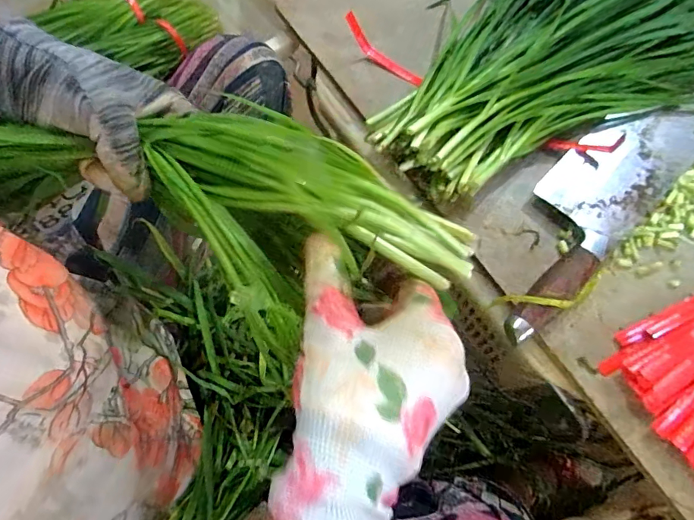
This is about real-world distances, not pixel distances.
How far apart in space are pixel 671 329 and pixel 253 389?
0.35 m

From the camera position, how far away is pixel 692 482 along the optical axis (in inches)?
14.00

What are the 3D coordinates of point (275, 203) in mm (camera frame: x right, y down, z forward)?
(-39, -30, 232)

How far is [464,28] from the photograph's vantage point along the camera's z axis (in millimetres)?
489

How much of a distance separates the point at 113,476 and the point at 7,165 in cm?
21.6

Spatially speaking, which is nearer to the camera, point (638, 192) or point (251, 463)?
point (251, 463)

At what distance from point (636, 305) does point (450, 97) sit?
0.799ft

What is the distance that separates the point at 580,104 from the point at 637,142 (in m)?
0.07

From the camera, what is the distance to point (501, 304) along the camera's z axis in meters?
0.41

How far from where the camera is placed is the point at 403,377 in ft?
0.59

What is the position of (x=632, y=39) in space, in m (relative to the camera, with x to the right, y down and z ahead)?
(0.294, -0.231, 0.492)

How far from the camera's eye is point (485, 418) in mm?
571

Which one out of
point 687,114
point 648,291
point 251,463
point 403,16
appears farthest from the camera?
point 403,16

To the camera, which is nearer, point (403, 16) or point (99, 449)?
point (99, 449)

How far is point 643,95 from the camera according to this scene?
0.48 m

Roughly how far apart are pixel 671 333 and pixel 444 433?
0.25 metres

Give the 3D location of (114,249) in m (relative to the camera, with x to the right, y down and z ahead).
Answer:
(-0.218, -0.010, 0.390)

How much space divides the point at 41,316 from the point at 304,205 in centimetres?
17.2

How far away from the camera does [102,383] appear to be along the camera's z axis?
0.841 feet

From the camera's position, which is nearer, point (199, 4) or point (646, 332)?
point (646, 332)

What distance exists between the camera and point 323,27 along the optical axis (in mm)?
557

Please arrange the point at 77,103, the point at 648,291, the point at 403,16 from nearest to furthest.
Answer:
the point at 77,103
the point at 648,291
the point at 403,16

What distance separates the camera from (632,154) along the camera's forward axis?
1.492 ft
